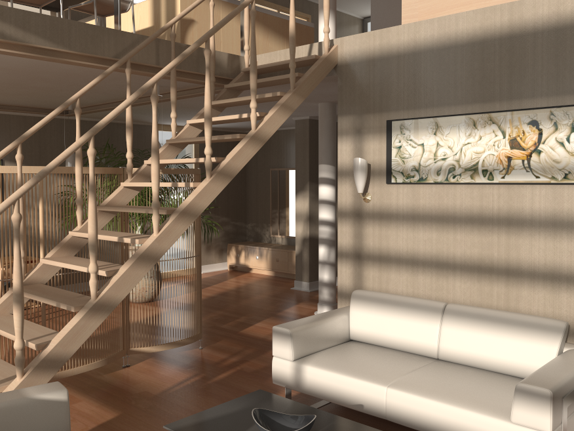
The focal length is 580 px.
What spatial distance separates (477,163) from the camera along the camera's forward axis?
4.00 metres

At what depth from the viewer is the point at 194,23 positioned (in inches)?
246

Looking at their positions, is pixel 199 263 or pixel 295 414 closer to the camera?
pixel 295 414

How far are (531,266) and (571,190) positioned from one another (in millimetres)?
545

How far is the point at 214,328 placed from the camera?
6061 mm

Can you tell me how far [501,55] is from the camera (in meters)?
3.86

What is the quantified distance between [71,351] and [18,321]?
1.14ft

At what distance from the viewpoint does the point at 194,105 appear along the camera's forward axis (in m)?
6.72

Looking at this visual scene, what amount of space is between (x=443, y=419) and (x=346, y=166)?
7.45 ft

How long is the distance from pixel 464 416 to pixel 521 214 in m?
1.48

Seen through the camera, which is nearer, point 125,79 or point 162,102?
point 125,79

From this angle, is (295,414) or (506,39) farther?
(506,39)

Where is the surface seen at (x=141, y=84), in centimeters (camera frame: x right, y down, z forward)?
(-142, -128, 564)

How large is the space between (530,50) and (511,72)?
175 millimetres

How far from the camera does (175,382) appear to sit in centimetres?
444

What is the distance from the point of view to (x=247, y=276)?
30.5ft

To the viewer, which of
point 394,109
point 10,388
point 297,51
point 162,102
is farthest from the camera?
point 162,102

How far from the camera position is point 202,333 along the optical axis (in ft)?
19.2

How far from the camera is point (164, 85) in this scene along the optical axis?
573cm

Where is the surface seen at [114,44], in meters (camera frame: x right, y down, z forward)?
(-1.32, -1.31, 4.43)

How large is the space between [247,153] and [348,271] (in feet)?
4.62

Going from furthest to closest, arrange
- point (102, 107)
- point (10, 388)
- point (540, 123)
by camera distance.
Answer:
point (102, 107) > point (540, 123) > point (10, 388)

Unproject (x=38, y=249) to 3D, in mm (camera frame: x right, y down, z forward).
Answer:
(-3252, 447, 7586)
